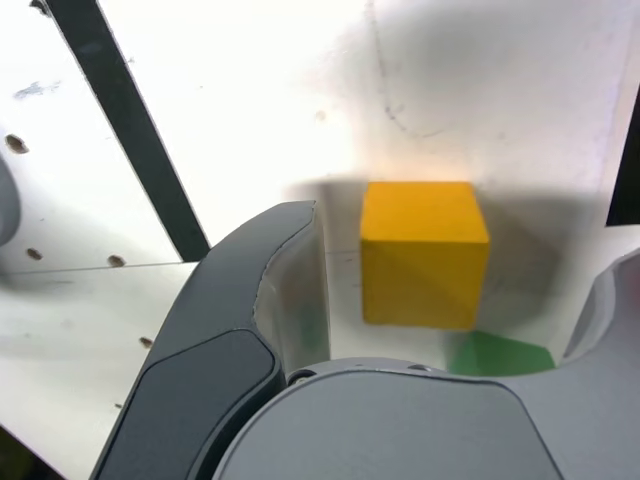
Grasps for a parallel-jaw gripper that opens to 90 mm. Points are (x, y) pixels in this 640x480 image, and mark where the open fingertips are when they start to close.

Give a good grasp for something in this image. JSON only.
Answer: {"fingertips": [[337, 233], [501, 241]]}

